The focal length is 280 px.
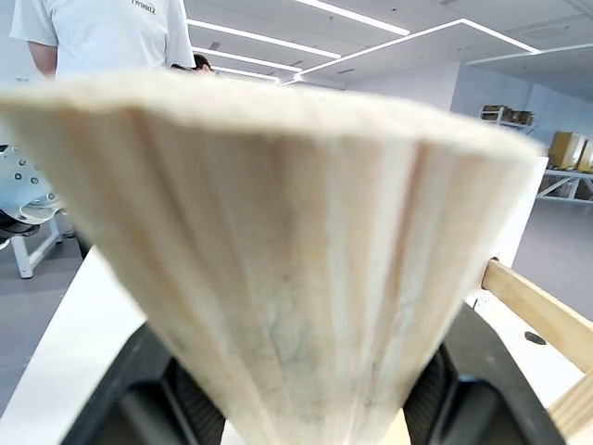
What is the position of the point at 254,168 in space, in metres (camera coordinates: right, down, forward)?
(-0.008, -0.011, 0.044)

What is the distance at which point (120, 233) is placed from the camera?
0.170ft

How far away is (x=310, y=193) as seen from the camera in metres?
0.045

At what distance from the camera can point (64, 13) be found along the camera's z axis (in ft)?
2.701

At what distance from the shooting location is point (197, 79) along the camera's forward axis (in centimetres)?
5.2

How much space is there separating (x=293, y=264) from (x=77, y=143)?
44mm

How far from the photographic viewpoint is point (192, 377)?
57 mm

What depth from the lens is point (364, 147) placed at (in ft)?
0.142

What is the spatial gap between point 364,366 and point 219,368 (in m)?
0.030

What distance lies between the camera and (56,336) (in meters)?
0.338

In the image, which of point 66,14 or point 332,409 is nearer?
point 332,409

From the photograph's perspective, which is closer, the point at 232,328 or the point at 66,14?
the point at 232,328

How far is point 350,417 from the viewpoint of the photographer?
6.4 centimetres

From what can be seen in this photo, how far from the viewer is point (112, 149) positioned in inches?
1.88

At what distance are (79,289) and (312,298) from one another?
1.717 ft

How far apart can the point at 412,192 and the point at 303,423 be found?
5.6cm

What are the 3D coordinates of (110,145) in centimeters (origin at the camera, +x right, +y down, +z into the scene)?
(-3.3, -1.5, 4.8)

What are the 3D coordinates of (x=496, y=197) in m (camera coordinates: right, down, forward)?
(0.033, -0.007, 0.050)

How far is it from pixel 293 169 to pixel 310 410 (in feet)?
0.171

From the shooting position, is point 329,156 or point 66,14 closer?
point 329,156

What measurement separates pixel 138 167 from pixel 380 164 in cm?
4.0
